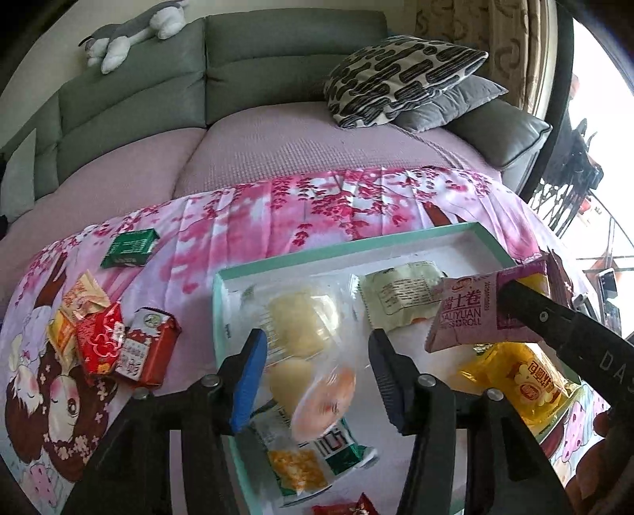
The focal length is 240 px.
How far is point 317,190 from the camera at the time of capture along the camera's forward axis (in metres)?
0.31

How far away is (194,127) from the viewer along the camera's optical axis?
26.56 inches

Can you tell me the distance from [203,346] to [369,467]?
0.15m

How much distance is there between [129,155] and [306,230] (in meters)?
0.68

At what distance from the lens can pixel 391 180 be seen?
335mm

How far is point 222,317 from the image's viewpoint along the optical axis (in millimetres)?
165

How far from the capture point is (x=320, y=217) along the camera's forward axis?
0.27 meters

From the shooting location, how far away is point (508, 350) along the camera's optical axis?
12.8 cm

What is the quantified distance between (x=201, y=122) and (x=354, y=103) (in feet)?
1.93

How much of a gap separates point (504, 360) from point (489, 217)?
0.826 feet

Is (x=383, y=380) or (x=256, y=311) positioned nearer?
(x=383, y=380)

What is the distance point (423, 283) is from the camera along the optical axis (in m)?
0.19

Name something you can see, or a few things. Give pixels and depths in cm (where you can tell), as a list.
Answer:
- mauve-covered grey sofa (277, 60)
- clear-wrapped pale bun (313, 390)
- pink blossom-print blanket (277, 214): 27.3 cm
- small green packet (129, 248): 21.7 cm
- shallow mint-rimmed white box (420, 234): 22.3 cm

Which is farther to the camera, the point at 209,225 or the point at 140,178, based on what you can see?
the point at 140,178

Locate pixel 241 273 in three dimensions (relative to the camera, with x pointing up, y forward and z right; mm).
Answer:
(-1, 194, -61)

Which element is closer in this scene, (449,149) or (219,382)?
(219,382)

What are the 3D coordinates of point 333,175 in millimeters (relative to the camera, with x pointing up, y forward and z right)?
(144, 338, 26)

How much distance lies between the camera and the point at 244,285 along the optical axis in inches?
7.54
